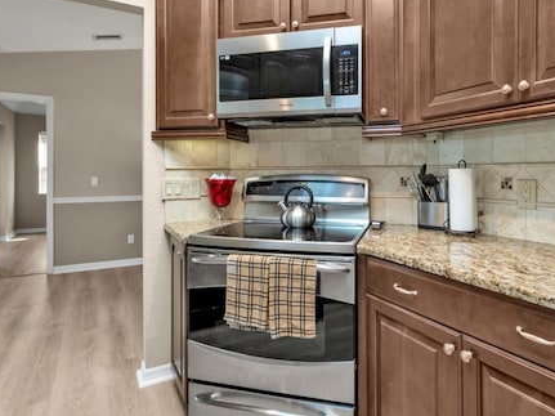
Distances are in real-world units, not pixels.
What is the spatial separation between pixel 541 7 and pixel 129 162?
514 cm

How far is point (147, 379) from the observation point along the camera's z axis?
233 centimetres

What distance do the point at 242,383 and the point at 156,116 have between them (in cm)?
146

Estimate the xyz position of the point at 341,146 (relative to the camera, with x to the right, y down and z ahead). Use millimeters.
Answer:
(382, -363, 2208)

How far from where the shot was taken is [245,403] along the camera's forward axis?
174 cm

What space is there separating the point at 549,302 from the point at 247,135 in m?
1.89

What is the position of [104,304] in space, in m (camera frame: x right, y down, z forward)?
(-1.58, 0.90, 3.82)

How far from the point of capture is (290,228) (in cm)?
203

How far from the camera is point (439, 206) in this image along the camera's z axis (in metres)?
1.77

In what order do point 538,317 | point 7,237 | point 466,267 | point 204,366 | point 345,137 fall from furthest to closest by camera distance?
point 7,237
point 345,137
point 204,366
point 466,267
point 538,317

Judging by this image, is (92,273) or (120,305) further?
(92,273)

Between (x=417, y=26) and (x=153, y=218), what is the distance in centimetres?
171

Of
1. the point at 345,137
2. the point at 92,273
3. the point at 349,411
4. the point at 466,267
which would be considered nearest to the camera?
the point at 466,267

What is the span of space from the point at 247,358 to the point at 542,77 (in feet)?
5.09

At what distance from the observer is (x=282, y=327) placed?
158 centimetres

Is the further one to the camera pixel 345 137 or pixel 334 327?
pixel 345 137

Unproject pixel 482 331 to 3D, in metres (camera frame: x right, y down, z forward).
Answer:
(0.57, 0.34, 1.02)

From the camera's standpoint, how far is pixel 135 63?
5.27 meters

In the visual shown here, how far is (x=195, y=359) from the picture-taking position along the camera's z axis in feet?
6.03

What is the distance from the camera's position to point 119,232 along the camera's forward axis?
5.41 metres

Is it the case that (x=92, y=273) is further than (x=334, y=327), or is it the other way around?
(x=92, y=273)

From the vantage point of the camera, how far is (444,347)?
1.13 metres

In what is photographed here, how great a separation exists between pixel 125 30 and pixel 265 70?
3.05 meters
